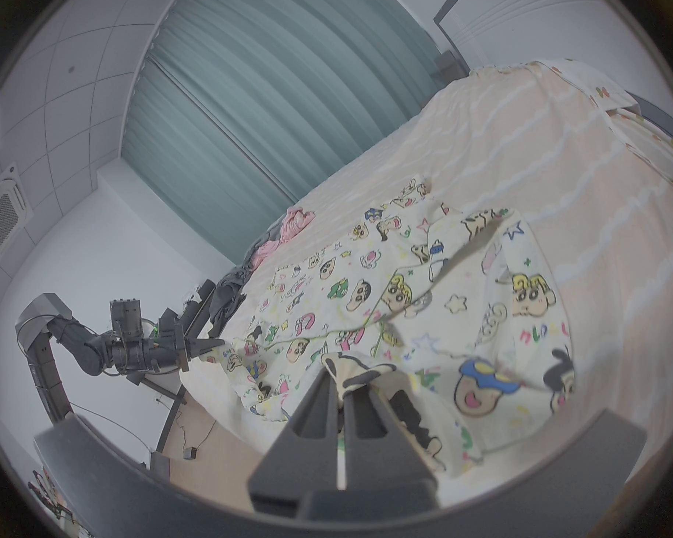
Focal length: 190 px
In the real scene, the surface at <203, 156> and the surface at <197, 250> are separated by 51.2 inches, point to point.
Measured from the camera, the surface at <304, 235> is 28.5 inches away.
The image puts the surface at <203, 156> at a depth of 60.1 inches.
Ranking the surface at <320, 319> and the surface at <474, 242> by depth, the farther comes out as the surface at <320, 319>.
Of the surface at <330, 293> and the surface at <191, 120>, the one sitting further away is the surface at <191, 120>.
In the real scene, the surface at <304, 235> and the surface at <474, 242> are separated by 24.0 inches, point to point.
